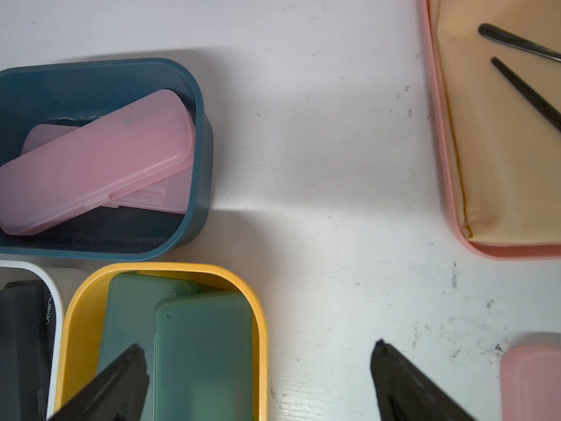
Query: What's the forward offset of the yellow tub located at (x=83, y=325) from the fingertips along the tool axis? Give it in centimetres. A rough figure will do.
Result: 8 cm
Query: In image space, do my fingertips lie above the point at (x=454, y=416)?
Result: yes
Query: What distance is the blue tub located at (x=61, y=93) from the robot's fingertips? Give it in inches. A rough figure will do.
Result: 13 in
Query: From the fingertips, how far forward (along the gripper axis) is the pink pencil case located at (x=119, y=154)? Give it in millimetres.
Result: 173 mm
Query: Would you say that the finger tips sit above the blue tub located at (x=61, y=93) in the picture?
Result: no
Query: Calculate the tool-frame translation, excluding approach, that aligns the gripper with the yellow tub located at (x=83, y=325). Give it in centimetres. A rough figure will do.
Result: 14 cm left, then 8 cm down
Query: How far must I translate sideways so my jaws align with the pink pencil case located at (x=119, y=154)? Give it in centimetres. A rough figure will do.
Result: 13 cm left
